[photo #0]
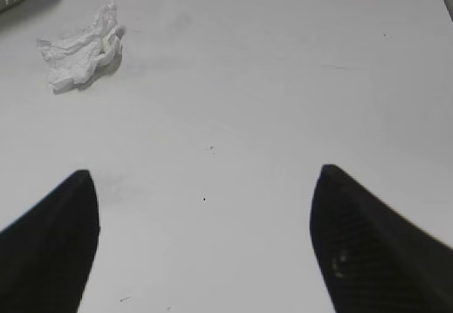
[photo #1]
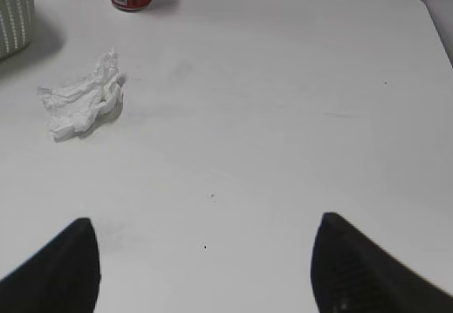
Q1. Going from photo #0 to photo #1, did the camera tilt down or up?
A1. up

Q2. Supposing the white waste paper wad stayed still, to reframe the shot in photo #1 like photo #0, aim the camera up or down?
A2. down

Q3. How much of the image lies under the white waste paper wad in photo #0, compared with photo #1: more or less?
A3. more

